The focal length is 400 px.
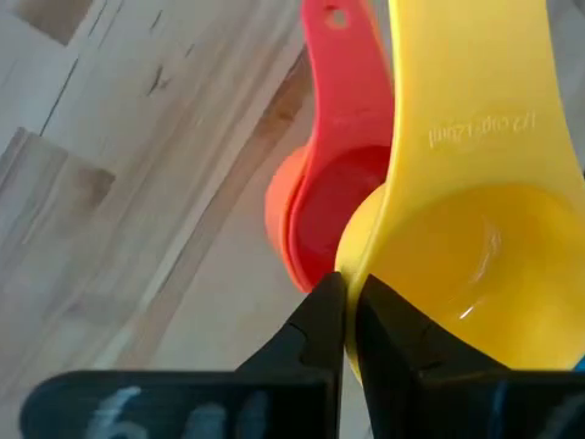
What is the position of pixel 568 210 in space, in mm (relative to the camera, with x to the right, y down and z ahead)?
(69, -2, 94)

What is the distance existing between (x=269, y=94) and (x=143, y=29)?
0.212 ft

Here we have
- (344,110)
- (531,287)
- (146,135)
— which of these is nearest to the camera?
(531,287)

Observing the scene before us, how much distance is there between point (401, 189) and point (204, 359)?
182mm

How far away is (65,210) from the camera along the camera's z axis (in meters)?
0.191

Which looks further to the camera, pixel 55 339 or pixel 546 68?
pixel 55 339

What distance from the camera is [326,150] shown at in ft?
0.532

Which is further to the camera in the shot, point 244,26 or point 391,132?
point 244,26

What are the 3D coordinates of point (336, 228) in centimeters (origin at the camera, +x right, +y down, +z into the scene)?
(2.0, 0.4, 17.2)

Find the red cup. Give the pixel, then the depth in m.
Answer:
[330, 209], 0.169 m

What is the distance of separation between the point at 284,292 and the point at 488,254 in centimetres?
13.8

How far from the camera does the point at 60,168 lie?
18.7cm

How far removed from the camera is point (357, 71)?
6.40 inches

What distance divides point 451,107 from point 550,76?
0.080ft

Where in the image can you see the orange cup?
[277,226]

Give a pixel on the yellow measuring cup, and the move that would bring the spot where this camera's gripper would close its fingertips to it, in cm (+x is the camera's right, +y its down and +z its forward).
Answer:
(495, 268), offset (4.5, -0.5, 0.6)

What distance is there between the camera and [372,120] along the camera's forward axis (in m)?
0.164

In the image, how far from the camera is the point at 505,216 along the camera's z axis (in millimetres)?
106

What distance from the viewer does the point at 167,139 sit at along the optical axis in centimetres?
19.7

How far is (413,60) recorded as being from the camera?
0.078 metres
